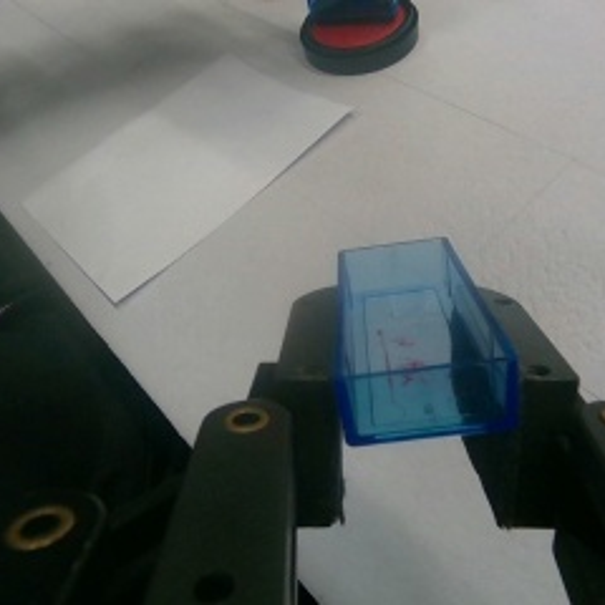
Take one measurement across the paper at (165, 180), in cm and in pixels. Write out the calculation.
Actual span: about 14.5 cm
Edge pixels: (69, 253), (287, 89)
Span in the image = sqrt((287 - 69)^2 + (253 - 89)^2) = 273 px
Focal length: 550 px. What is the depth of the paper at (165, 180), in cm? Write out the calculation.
Depth = focal length * actual span / span in the image = 550 * 14.5 / 273 = 29.2 cm
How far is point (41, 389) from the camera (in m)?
0.227
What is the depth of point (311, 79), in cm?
31.1
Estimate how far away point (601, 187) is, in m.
0.233
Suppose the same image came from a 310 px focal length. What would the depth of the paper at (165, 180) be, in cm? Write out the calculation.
Depth = focal length * actual span / span in the image = 310 * 14.5 / 273 = 16.5 cm
